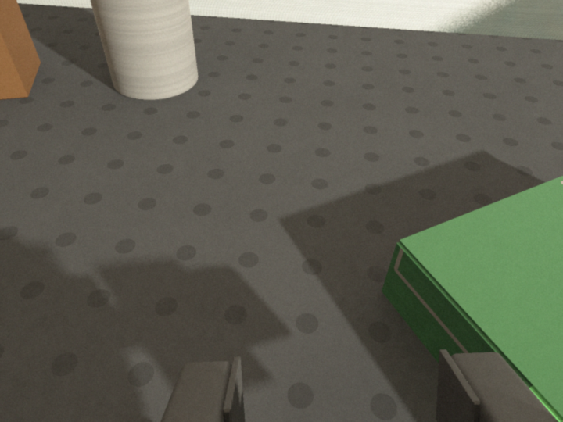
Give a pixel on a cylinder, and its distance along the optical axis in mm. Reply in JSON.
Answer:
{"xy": [148, 46], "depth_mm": 232}

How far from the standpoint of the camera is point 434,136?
23.4 centimetres

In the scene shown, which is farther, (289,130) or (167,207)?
(289,130)

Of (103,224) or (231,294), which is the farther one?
(103,224)

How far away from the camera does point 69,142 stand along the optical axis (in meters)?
0.22

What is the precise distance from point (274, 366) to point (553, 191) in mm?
121

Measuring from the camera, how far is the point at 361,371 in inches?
5.36

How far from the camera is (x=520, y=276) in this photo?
13.0 centimetres

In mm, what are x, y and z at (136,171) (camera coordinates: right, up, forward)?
(-70, 19, 206)

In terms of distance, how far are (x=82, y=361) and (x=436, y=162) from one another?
17.9cm

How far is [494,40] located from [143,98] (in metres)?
0.27

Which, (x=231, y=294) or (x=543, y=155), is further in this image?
(x=543, y=155)

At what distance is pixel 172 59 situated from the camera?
0.797ft

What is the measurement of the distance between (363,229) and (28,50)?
0.24 m

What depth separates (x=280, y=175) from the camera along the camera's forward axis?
206 millimetres

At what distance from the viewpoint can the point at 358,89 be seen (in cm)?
27.0

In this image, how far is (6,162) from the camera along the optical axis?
0.687 ft

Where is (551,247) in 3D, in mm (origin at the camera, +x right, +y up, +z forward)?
(88, -12, 139)
